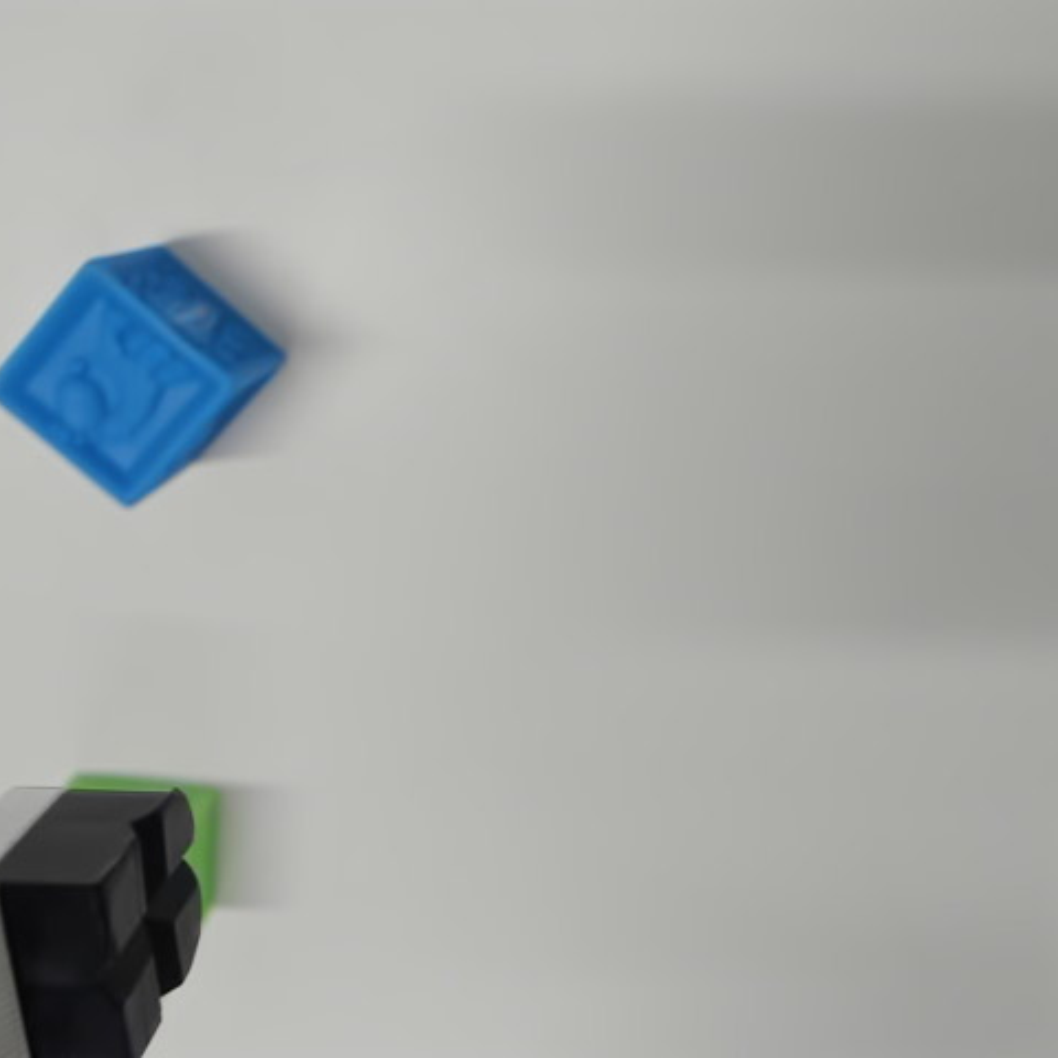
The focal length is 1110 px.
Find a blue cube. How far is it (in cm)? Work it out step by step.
Pixel: (133, 375)
Edges: (61, 453), (210, 285)
Size in the image = √((210 − 61)² + (453 − 285)²) = 225 px
Actual size ≈ 7.3 cm
Depth = focal length × actual size ÷ size in the image = 1110 × 7.3 ÷ 225 = 36.0 cm
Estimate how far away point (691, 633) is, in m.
0.419
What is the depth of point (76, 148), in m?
0.363
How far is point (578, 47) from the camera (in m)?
0.357
